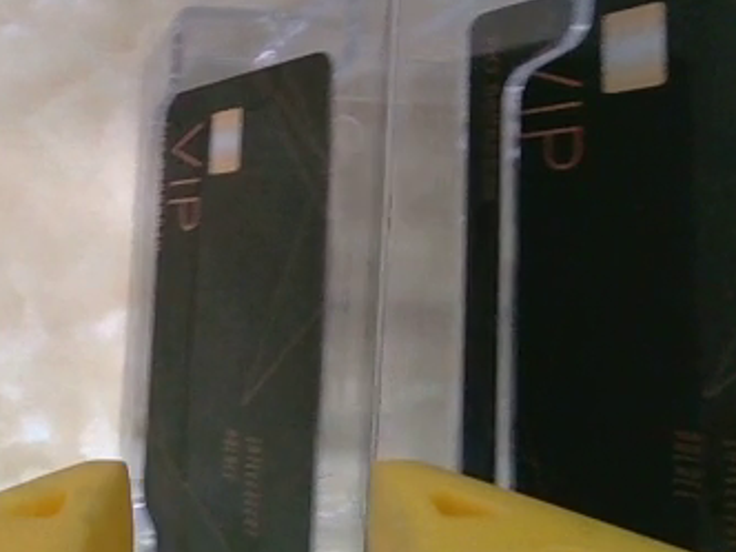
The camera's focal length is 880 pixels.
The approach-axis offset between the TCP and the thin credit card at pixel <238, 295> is 5 centimetres.
